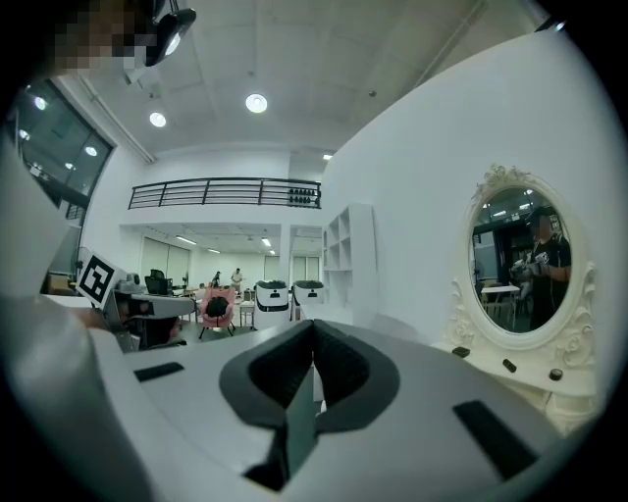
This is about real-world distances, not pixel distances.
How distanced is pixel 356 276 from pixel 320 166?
457.5 centimetres

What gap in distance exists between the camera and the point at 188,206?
292.3cm

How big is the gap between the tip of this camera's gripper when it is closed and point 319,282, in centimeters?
259.3

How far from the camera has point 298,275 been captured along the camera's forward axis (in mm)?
6116

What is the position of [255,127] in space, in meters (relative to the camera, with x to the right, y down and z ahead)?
(-1.677, -3.488, 3.417)

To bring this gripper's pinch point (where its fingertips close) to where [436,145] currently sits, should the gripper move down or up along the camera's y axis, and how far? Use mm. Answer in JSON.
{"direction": "up", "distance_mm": 684}

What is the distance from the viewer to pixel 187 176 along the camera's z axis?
10.651 feet

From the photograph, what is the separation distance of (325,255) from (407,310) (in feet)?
4.62

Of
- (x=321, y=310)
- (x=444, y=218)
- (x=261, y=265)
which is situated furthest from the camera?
(x=261, y=265)

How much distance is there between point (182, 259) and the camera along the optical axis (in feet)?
17.36

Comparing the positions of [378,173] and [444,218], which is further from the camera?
[378,173]

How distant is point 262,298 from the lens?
2.31 metres

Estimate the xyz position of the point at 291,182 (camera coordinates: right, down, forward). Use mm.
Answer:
(-581, -1756, 3749)

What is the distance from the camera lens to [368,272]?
128.5 centimetres

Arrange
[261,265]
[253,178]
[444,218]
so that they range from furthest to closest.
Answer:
[261,265] → [253,178] → [444,218]

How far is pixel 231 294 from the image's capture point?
2570mm

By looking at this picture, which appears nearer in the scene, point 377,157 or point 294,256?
point 377,157

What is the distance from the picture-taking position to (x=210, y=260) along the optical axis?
5770mm

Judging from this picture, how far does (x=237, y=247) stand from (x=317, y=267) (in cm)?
340.8

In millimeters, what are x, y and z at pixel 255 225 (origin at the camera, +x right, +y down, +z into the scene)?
(-1379, -552, 3358)

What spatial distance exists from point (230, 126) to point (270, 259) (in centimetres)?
500.4

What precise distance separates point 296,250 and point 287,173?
10.136ft

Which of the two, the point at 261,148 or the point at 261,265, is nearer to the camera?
the point at 261,148

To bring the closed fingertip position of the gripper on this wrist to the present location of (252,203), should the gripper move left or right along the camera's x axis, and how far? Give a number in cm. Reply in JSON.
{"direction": "left", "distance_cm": 149.3}

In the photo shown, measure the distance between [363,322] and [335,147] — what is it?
4975mm

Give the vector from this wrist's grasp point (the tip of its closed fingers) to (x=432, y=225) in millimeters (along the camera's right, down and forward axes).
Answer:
(714, -191, 631)

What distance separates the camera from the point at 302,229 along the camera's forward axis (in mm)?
3845
